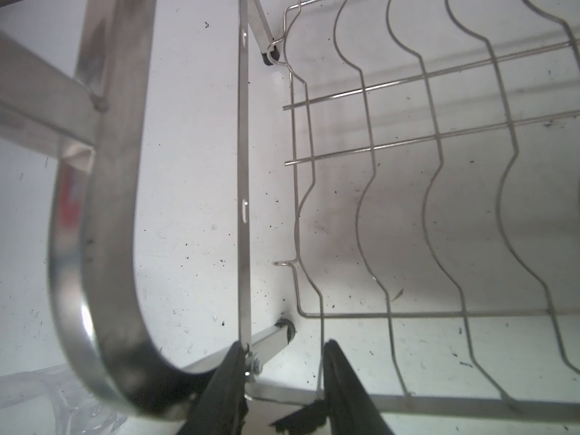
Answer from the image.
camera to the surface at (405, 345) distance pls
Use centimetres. 16.4 cm
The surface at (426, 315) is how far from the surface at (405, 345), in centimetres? 2.3 cm
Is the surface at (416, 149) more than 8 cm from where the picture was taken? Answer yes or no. Yes
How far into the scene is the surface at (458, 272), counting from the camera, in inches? 6.4 in
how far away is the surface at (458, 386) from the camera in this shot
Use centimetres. 15.4 cm
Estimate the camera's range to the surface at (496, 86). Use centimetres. 17.6 cm
